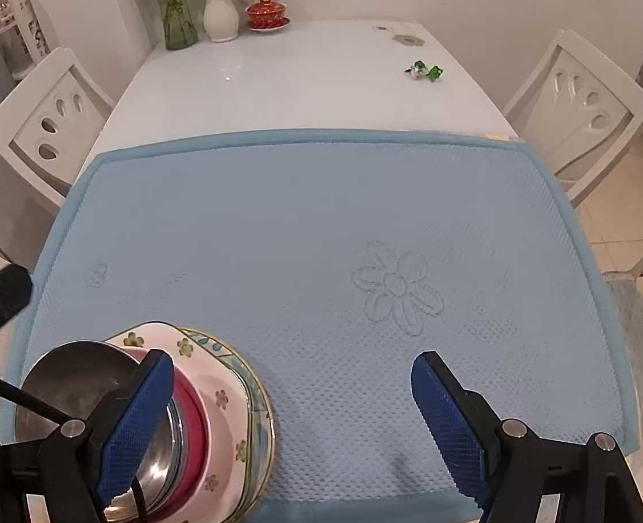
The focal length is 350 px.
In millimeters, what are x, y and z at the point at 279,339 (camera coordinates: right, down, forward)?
(-39, 73, 324)

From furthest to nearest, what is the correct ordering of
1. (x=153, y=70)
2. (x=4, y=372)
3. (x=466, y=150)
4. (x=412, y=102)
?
(x=153, y=70) → (x=412, y=102) → (x=466, y=150) → (x=4, y=372)

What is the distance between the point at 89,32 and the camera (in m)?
0.58

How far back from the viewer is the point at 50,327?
31.6 cm

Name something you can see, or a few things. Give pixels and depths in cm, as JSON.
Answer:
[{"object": "round plate", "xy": [260, 405], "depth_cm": 25.3}, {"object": "red bowl", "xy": [193, 434], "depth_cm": 19.0}]

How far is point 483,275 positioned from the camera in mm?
365

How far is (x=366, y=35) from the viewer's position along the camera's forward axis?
764 mm

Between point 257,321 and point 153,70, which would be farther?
point 153,70

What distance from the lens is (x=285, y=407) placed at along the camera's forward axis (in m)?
0.29

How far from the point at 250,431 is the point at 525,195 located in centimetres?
45.2

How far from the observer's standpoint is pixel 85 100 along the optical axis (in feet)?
1.97

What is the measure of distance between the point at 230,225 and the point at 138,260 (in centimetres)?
11.8

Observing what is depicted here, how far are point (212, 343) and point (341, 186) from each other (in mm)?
249

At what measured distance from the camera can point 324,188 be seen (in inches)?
16.90

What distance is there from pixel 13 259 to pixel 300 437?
44.32 inches

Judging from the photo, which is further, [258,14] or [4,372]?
[258,14]

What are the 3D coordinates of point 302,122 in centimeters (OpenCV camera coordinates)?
(-2.6, -21.9, 52.5)

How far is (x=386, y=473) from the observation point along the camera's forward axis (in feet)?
0.84
